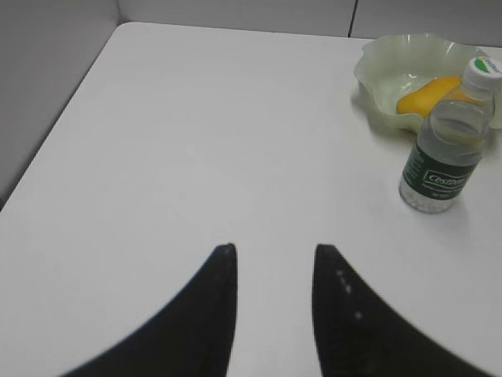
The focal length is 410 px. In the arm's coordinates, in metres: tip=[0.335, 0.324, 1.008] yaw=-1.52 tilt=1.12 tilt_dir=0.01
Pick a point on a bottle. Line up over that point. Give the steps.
Bottle: pixel (447, 137)
Where the gripper would land: below the picture
Gap right in the picture ≈ 0.176 m
Gap up in the picture ≈ 0.218 m
Picture right, in the arm's axes = (cos(yaw), sin(yaw)) = (cos(-1.52), sin(-1.52)) = (0.051, -0.999)
Picture up, in the arm's axes = (-sin(yaw), cos(yaw)) = (0.999, 0.051)
Move = gap right · picture right + gap up · picture up = 0.176 · (0.051, -0.999) + 0.218 · (0.999, 0.051) = (0.227, -0.165) m
Target = tip + move = (0.335, 0.324) + (0.227, -0.165) = (0.562, 0.159) m
Distance to move = √(0.227² + (-0.165)²) = 0.281 m
Lined up already (within 0.02 m)? 0.281 ≥ 0.02, so no
